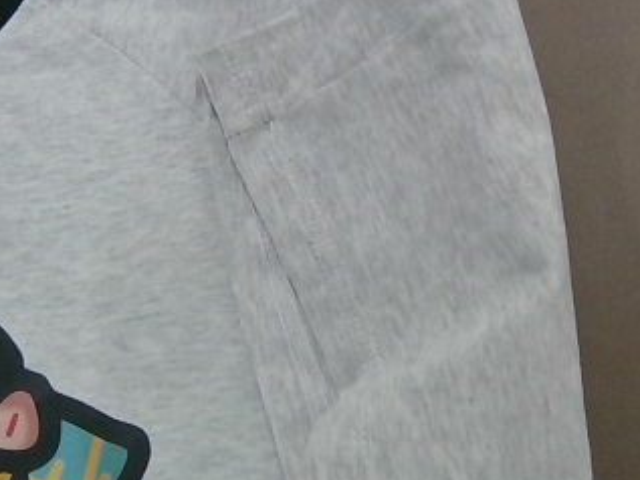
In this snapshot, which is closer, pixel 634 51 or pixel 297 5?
pixel 634 51

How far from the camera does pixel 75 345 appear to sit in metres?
0.34

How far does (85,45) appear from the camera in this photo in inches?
14.93

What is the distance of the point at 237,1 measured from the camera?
364 mm

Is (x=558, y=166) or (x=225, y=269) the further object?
(x=225, y=269)

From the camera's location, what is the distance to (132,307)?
1.120 ft

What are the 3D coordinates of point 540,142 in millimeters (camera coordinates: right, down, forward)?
(70, -31, 295)

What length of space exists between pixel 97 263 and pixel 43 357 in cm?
4.0

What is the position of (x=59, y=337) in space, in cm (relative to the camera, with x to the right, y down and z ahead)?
(-9.6, 3.6, 34.7)

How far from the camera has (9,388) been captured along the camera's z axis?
348 millimetres

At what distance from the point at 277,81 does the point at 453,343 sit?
12.0cm

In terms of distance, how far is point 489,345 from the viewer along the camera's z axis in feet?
0.90

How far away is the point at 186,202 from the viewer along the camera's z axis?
1.135 feet

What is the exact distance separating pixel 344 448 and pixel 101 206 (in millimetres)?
141

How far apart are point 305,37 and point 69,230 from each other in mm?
117

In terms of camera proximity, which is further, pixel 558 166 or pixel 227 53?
pixel 227 53

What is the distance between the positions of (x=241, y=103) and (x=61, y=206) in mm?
84

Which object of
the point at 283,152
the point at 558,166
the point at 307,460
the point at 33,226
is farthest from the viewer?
the point at 33,226

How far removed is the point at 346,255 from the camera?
1.037 feet

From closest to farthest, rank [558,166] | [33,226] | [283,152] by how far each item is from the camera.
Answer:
[558,166], [283,152], [33,226]

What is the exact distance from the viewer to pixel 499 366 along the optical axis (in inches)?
10.70

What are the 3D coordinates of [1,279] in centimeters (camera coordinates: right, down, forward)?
(-12.3, 1.5, 36.2)
